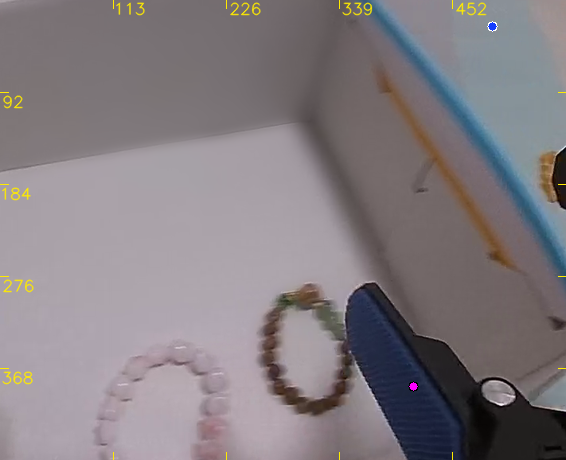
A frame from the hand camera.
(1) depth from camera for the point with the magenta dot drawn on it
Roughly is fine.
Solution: About 0.09 meters.
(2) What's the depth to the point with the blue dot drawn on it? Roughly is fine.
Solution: About 0.53 meters.
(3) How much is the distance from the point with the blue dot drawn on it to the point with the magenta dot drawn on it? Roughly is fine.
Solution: About 0.57 meters.
